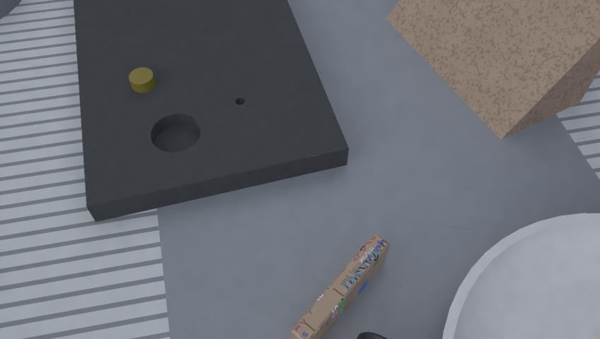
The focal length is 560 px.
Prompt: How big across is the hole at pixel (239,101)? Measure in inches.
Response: 0.2 inches

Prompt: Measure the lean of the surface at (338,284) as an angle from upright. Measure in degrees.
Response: 89°

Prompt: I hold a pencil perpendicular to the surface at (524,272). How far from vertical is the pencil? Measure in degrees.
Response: 27°

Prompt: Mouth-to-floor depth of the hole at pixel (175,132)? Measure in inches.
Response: 0.4 inches

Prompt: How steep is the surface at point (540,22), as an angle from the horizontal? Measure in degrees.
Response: 53°

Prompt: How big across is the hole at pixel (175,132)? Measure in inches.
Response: 1.0 inches

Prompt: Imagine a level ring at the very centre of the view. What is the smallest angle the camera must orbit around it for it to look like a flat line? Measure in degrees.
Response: 55°

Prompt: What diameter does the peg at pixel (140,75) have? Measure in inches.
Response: 0.5 inches

